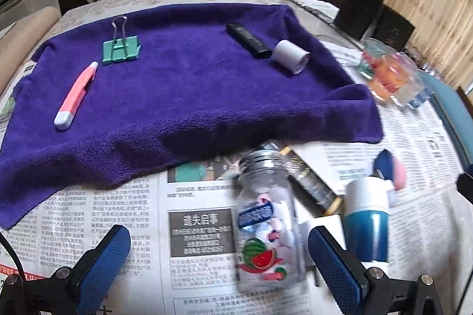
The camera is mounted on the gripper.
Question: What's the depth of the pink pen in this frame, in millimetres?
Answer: 159 millimetres

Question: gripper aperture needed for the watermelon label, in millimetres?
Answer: 36 millimetres

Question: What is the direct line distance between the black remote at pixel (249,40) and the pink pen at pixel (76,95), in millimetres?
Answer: 196 millimetres

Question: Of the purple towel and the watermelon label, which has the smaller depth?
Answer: the watermelon label

